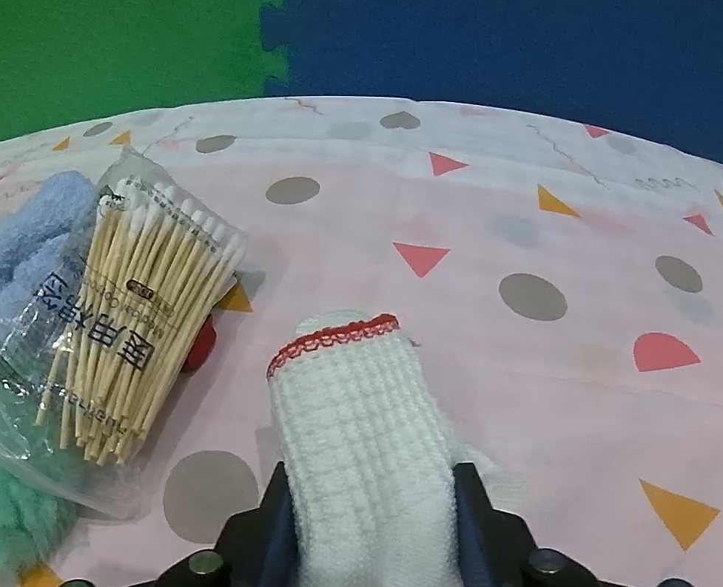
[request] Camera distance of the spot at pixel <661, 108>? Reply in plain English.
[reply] Depth: 13.2 inches.
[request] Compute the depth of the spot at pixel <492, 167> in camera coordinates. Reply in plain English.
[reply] Estimated at 11.3 inches.
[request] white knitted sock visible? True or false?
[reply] true
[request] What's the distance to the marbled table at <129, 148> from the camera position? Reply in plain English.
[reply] I don't see the marbled table anywhere in the frame.
